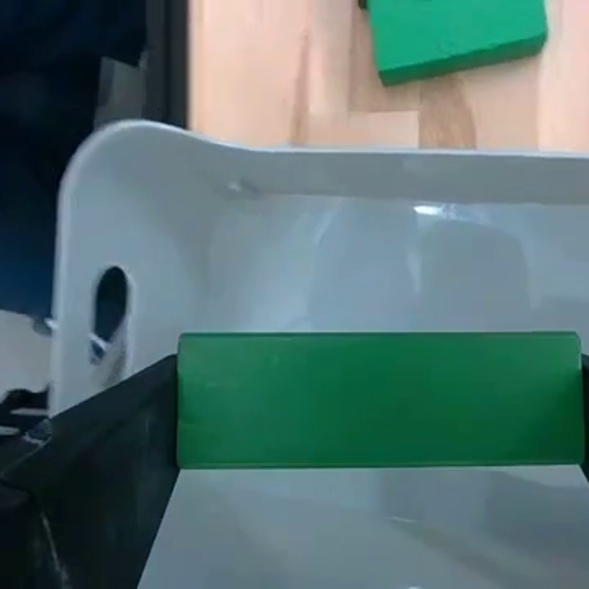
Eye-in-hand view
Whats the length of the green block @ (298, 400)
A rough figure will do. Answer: 0.07 m.
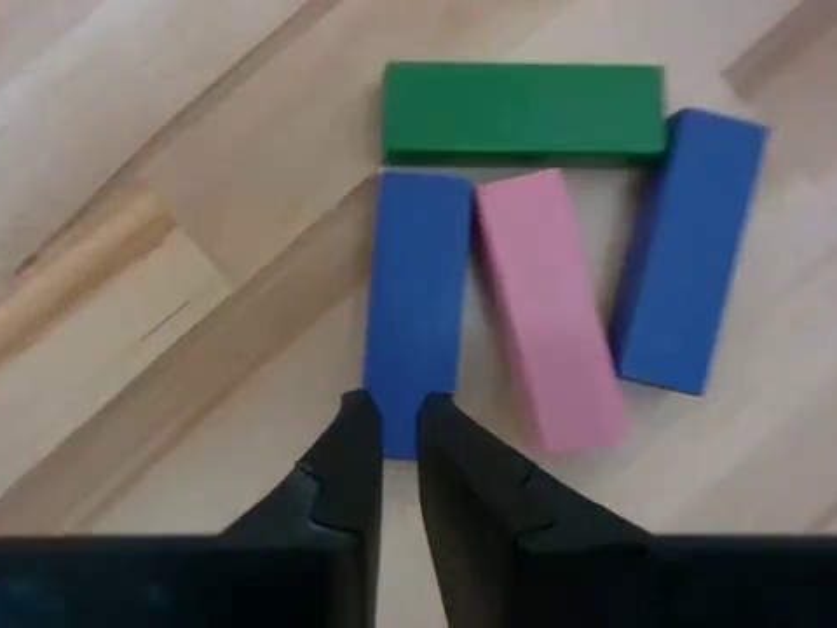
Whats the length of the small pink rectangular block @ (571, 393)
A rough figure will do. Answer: 0.07 m.
